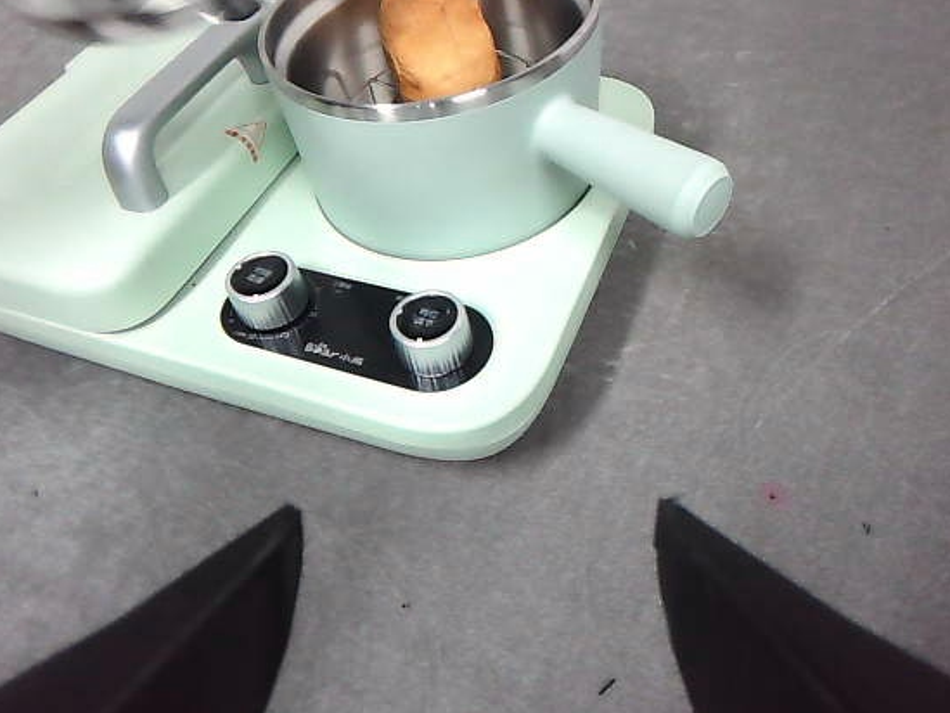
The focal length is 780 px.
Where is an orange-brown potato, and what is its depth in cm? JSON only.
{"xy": [440, 33], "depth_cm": 34.9}
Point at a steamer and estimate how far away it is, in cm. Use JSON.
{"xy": [445, 156], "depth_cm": 32.6}
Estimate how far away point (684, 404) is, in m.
0.37
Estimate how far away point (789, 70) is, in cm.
52.5
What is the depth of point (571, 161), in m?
0.33
